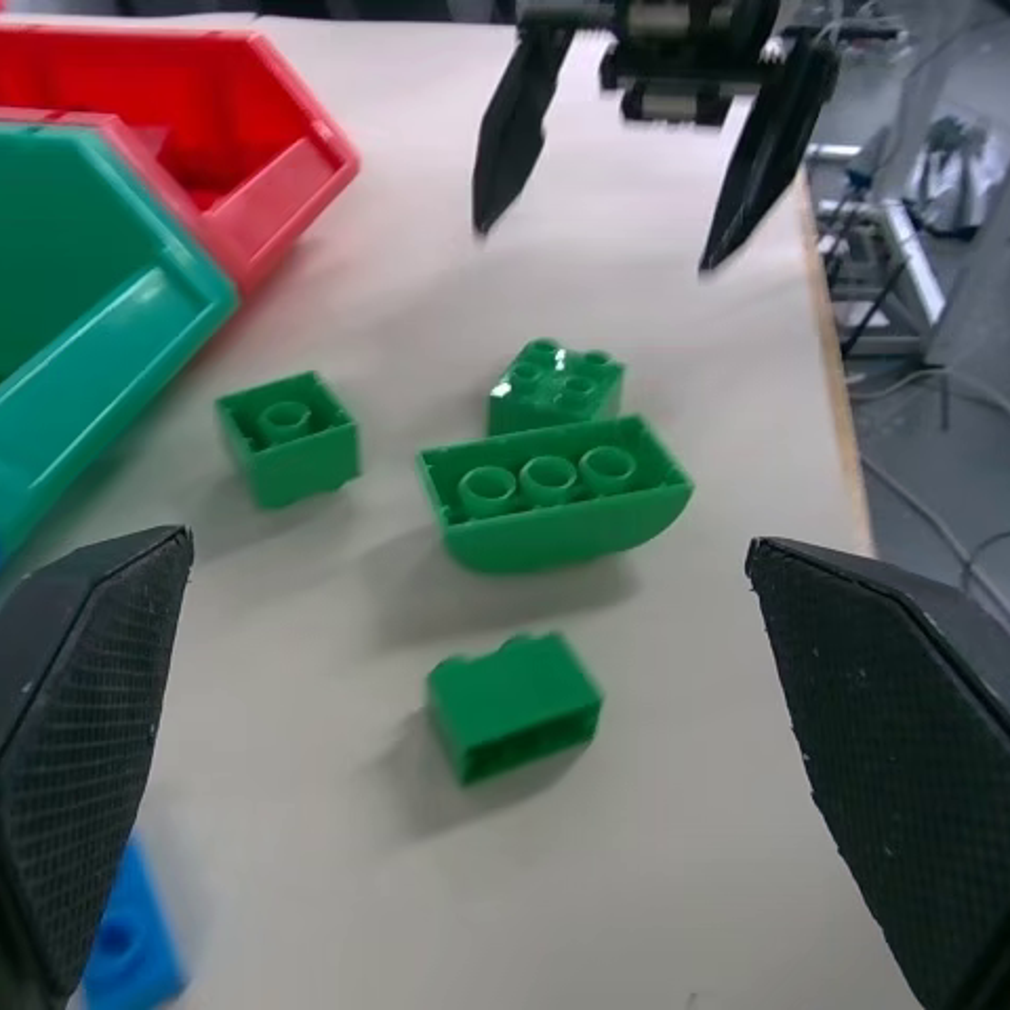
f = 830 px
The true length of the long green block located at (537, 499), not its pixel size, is 6 centimetres.
